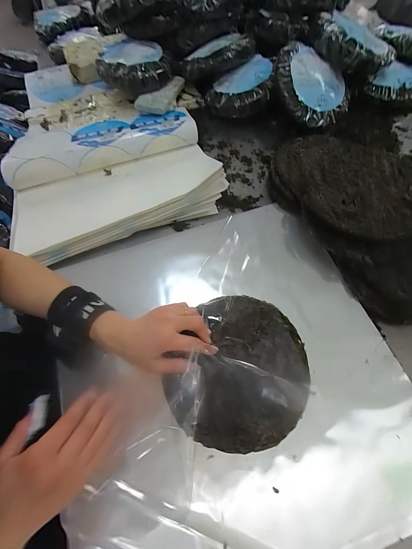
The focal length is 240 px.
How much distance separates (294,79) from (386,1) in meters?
2.008

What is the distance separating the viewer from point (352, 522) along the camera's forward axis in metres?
0.310

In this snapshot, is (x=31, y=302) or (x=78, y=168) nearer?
(x=31, y=302)

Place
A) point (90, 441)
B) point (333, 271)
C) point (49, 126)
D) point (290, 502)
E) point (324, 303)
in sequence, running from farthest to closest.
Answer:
1. point (49, 126)
2. point (333, 271)
3. point (324, 303)
4. point (290, 502)
5. point (90, 441)

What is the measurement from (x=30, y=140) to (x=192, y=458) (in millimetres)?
717

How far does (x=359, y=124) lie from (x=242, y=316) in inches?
22.62

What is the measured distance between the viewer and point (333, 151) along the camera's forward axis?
1.480 feet

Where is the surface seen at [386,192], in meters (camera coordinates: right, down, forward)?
(0.312, -0.144, 0.422)

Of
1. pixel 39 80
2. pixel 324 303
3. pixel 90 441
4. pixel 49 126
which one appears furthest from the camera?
pixel 39 80

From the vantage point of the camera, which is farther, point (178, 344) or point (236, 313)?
point (236, 313)

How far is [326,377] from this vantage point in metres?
0.372

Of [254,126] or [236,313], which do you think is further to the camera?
[254,126]

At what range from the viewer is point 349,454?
33.7 centimetres

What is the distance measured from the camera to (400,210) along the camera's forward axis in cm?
40.8

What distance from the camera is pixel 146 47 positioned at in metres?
0.565

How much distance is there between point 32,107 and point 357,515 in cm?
101.9

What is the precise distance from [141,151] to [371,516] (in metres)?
0.710

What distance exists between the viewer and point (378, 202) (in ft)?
1.345

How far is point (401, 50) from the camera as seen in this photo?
594mm

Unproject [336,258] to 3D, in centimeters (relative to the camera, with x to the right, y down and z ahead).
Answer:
(22.3, -2.8, 41.9)

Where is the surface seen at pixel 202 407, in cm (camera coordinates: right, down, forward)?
(-0.6, 17.8, 32.8)

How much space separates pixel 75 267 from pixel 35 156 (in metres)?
0.269

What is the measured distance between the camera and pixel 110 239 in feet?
1.523
